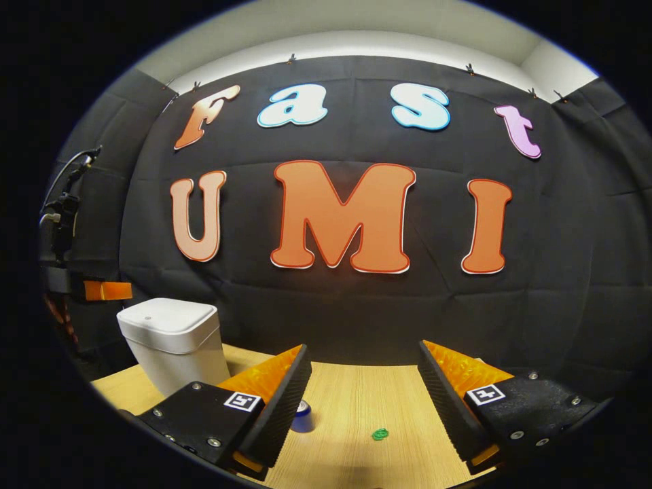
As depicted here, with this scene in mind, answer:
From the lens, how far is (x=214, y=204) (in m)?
0.627

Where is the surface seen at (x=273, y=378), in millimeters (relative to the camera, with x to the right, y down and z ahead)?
(-32, 83, 95)

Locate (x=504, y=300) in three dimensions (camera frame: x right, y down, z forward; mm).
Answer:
(622, 225, 545)

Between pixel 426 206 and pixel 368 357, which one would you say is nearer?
pixel 426 206

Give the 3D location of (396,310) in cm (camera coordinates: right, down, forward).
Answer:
(21.4, 23.1, 61.6)

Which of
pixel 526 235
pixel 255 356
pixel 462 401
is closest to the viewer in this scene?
pixel 462 401

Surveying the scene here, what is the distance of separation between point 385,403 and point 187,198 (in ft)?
3.249

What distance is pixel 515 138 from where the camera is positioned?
1.566 ft

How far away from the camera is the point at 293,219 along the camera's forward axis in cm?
61.8

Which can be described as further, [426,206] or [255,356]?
[255,356]

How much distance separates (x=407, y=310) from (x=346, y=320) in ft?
0.642

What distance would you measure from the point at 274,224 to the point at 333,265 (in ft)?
0.716

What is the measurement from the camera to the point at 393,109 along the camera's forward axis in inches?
21.84

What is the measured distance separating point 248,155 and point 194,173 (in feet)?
0.775

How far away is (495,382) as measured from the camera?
0.053m

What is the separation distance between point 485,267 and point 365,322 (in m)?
0.442

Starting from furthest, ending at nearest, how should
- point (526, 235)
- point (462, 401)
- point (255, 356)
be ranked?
point (255, 356) → point (526, 235) → point (462, 401)

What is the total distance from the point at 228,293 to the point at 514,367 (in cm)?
128.5

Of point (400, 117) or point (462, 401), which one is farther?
point (400, 117)

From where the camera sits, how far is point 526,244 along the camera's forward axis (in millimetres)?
511

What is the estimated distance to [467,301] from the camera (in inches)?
22.57

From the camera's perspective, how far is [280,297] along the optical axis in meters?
0.658

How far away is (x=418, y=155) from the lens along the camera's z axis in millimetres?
555
